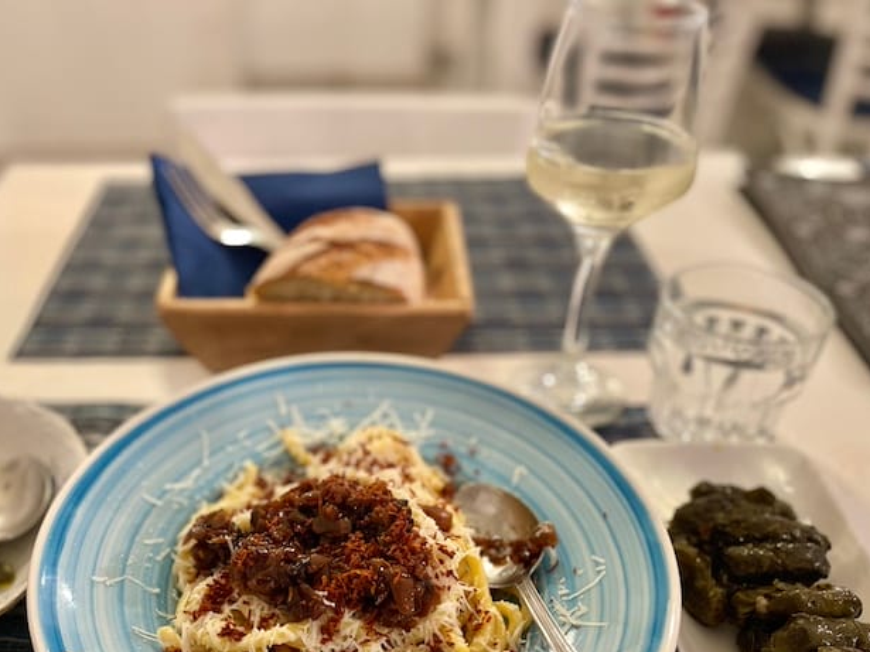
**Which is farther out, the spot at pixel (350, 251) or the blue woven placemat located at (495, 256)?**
blue woven placemat located at (495, 256)

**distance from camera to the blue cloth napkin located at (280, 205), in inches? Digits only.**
29.8

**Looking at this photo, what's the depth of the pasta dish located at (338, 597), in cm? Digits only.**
49.2

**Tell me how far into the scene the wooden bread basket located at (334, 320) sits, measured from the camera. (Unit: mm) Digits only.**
648

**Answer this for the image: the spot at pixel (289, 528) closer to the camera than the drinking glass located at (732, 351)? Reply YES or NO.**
YES

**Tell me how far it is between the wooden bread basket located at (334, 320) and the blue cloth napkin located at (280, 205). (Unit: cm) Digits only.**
14.3

